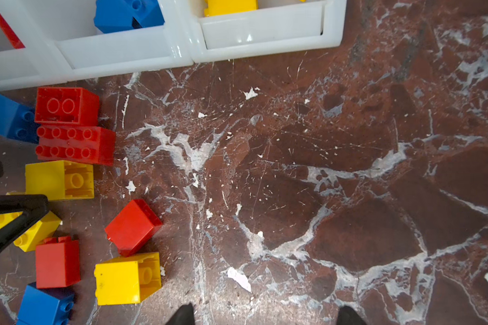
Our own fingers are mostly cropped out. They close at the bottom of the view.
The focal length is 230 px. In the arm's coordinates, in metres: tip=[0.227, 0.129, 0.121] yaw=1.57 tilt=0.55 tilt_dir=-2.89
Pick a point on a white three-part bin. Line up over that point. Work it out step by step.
White three-part bin: at (46, 4)
Where the gripper would land: (280, 251)
Gap right in the picture ~ -0.179 m
Gap up in the picture ~ 0.190 m
Picture right, in the arm's axes = (cos(yaw), sin(yaw)) = (cos(1.57), sin(1.57)) = (0.001, 1.000)
Picture up, in the arm's axes = (-sin(yaw), cos(yaw)) = (-1.000, 0.001)
Move = gap right * picture right + gap up * picture up = -0.179 * (0.001, 1.000) + 0.190 * (-1.000, 0.001) = (-0.190, -0.179) m
New position = tip + move = (0.227, 0.129) + (-0.190, -0.179) = (0.037, -0.050) m
Length of the move = sqrt((-0.190)**2 + (-0.179)**2) = 0.261 m
Lined up before the move (within 0.02 m)? 0.261 >= 0.02, so no
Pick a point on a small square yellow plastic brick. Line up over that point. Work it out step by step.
Small square yellow plastic brick: at (126, 277)
Where the gripper would land: (280, 251)
Gap right in the picture ~ -0.123 m
Gap up in the picture ~ -0.015 m
Picture right, in the arm's axes = (cos(yaw), sin(yaw)) = (cos(1.57), sin(1.57)) = (0.001, 1.000)
Picture up, in the arm's axes = (-sin(yaw), cos(yaw)) = (-1.000, 0.001)
Move = gap right * picture right + gap up * picture up = -0.123 * (0.001, 1.000) + (-0.015) * (-1.000, 0.001) = (0.015, -0.123) m
New position = tip + move = (0.227, 0.129) + (0.015, -0.123) = (0.242, 0.006) m
Length of the move = sqrt(0.015**2 + (-0.123)**2) = 0.124 m
Lined up before the move (within 0.02 m)? 0.124 >= 0.02, so no
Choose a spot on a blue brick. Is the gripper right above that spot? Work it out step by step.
Blue brick: at (4, 115)
Where the gripper would land: (280, 251)
Gap right in the picture ~ -0.247 m
Gap up in the picture ~ 0.117 m
Picture right, in the arm's axes = (cos(yaw), sin(yaw)) = (cos(1.57), sin(1.57)) = (0.001, 1.000)
Picture up, in the arm's axes = (-sin(yaw), cos(yaw)) = (-1.000, 0.001)
Move = gap right * picture right + gap up * picture up = -0.247 * (0.001, 1.000) + 0.117 * (-1.000, 0.001) = (-0.117, -0.247) m
New position = tip + move = (0.227, 0.129) + (-0.117, -0.247) = (0.110, -0.118) m
Length of the move = sqrt((-0.117)**2 + (-0.247)**2) = 0.273 m
Lined up (within 0.02 m)? 0.273 >= 0.02, so no
